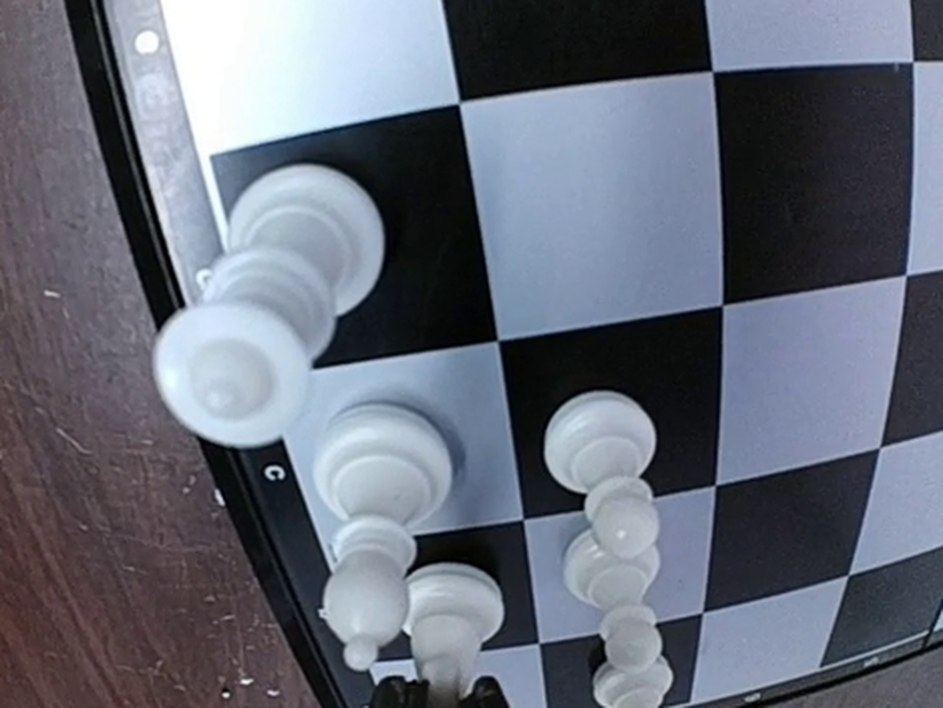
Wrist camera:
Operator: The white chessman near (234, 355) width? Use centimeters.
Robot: ~1.2cm
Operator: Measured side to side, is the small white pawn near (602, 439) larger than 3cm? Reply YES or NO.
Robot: NO
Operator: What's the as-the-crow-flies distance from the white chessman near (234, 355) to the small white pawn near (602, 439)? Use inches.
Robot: ~2.2in
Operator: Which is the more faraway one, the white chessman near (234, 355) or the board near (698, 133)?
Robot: the board
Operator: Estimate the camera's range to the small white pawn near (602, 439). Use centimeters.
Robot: ~9.0cm
